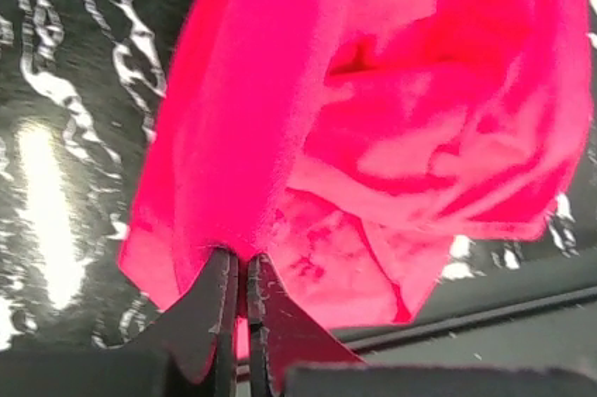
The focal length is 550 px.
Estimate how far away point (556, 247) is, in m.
0.414
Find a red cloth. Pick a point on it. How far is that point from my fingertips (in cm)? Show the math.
Where the fingertips would meet: at (245, 262), depth ≈ 14.9 cm
Red cloth: at (380, 97), depth ≈ 33.6 cm
Ahead = object depth - fingertip depth = 33.6 - 14.9 = 18.7 cm
Right of the fingertips ≈ 8.0 cm
Down from the fingertips ≈ -7.6 cm
Distance = sqrt(ahead^2 + right^2 + down^2) = sqrt(18.7^2 + 8.0^2 + (-7.6)^2) = 21.7 cm
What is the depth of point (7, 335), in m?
0.352
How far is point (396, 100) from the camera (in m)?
0.336
